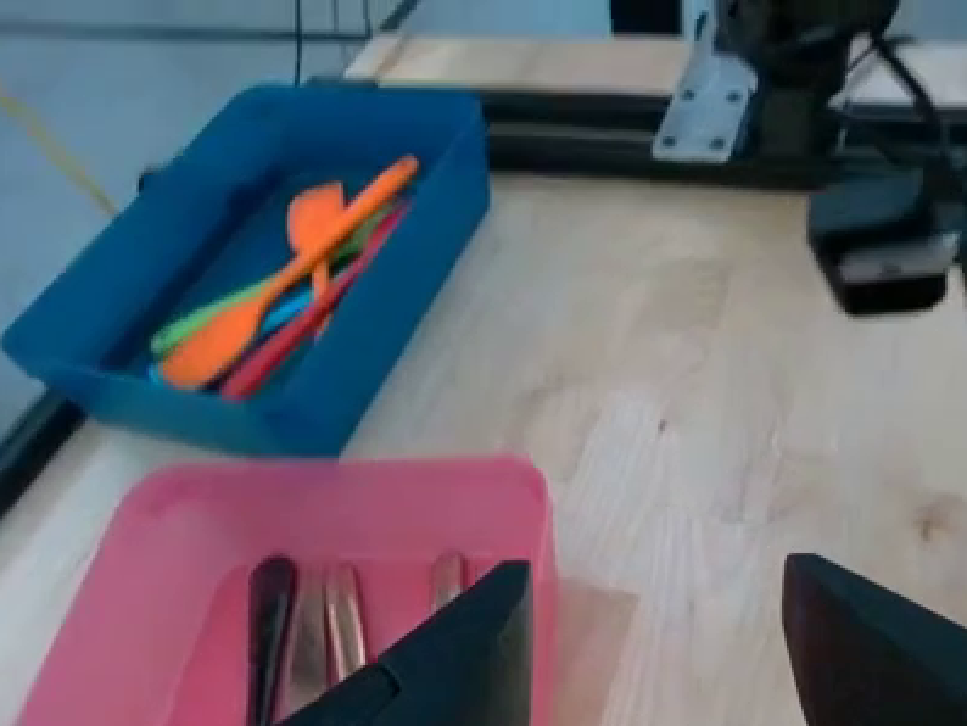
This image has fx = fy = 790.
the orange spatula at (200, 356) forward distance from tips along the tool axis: 36cm
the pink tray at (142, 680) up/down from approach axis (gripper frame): 15cm down
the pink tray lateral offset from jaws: 20cm to the left
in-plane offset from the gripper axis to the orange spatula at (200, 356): 24cm to the left; 5cm down
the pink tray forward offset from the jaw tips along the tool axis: 19cm
